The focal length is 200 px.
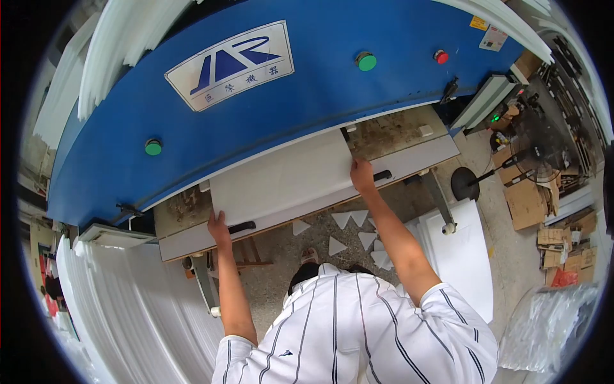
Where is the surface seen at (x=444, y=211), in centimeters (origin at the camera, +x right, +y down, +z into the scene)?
(52.0, 8.9, 68.9)

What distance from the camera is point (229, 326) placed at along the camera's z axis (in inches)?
14.52

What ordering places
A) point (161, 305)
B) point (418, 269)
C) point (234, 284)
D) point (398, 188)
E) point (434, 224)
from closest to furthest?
point (418, 269), point (234, 284), point (161, 305), point (434, 224), point (398, 188)

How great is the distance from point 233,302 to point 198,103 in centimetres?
47.9

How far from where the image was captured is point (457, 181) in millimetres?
1518

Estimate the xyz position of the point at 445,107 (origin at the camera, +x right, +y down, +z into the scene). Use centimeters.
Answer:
(61.7, -40.0, 75.1)

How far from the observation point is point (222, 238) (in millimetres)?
523

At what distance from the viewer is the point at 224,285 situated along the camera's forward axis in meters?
0.453

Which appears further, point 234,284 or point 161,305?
point 161,305

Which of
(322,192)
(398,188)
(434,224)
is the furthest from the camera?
(398,188)

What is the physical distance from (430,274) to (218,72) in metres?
0.562

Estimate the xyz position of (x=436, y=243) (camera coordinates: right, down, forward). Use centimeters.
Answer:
(78.7, 36.3, 112.1)

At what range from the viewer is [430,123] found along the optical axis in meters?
0.713

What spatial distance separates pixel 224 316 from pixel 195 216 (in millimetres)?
436

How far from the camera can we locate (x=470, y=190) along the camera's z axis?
148.5cm

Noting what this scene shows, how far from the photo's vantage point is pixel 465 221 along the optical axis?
1.101 metres

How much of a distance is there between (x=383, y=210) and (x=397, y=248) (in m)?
0.109

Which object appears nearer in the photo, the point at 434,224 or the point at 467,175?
the point at 434,224

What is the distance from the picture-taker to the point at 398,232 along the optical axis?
0.466 metres

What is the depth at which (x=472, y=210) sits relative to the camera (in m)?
1.151

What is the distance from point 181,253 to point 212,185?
34.3 centimetres

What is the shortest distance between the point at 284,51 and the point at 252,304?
5.734ft
